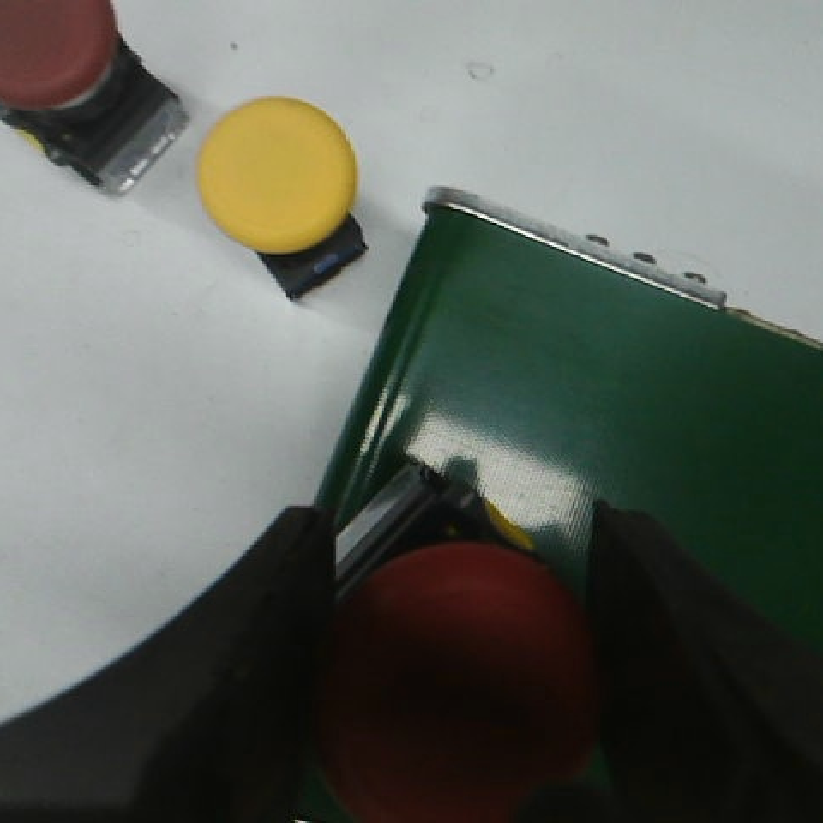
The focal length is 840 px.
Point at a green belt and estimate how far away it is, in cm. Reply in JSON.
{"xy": [738, 480], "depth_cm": 21.4}
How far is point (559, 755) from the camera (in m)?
0.108
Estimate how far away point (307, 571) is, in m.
0.109
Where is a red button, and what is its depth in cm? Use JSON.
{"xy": [458, 686], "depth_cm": 10.7}
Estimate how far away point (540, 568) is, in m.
0.117
